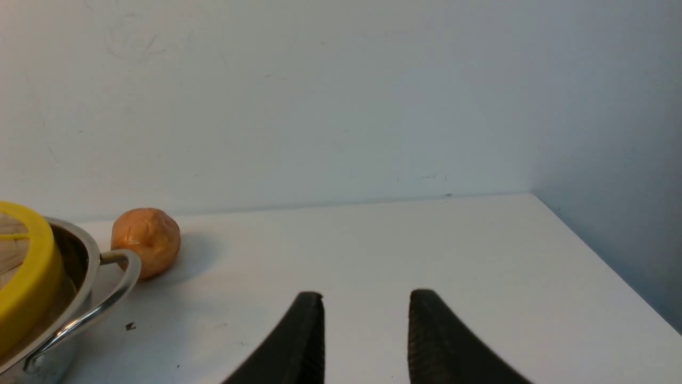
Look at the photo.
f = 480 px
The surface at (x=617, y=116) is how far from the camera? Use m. 0.60 m
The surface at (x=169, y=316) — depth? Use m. 0.43 m
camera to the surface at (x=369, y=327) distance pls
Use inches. 16 in
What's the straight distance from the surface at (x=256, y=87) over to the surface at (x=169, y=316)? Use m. 0.27 m
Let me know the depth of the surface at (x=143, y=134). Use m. 0.56 m
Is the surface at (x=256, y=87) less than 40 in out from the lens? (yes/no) yes
